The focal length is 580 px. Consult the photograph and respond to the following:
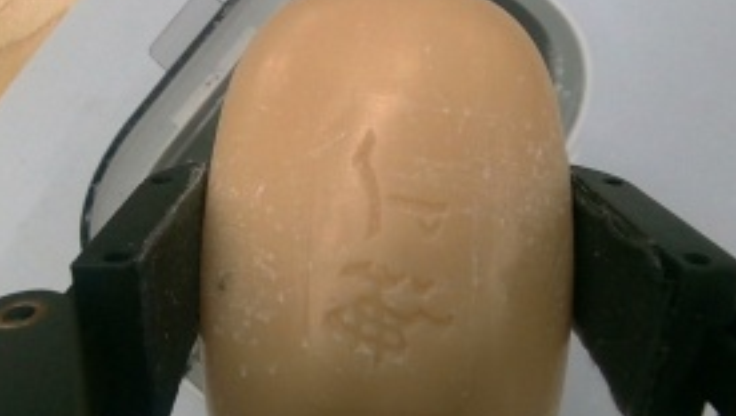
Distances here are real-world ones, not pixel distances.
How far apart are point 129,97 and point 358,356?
0.15m

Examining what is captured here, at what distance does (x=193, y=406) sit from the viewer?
17.7 centimetres

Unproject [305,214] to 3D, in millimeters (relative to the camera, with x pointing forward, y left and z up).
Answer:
(82, 9, -1)

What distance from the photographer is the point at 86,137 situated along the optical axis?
0.632ft

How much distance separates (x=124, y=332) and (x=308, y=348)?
0.081 ft

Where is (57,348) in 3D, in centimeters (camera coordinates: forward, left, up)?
(6.5, 3.6, -1.6)

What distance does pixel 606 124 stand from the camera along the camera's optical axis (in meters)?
0.19

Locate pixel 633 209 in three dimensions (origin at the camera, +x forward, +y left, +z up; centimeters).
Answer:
(9.0, -4.0, 0.0)

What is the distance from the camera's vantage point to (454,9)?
0.10 meters

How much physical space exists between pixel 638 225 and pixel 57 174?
0.589ft

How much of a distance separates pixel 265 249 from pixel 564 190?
1.96 inches

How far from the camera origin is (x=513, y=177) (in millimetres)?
89

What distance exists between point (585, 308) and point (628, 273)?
1.4 centimetres

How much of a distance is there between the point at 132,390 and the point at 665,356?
0.07 metres

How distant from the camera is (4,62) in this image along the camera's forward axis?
0.724 feet

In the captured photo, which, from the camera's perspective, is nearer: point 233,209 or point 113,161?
point 233,209

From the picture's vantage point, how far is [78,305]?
0.236ft

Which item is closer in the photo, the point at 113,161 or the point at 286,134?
the point at 286,134

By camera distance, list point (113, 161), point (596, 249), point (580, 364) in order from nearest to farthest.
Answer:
point (596, 249) < point (113, 161) < point (580, 364)

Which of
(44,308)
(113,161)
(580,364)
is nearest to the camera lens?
(44,308)

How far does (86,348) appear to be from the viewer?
70 millimetres

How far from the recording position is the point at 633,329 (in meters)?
0.08

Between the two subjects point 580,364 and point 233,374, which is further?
point 580,364
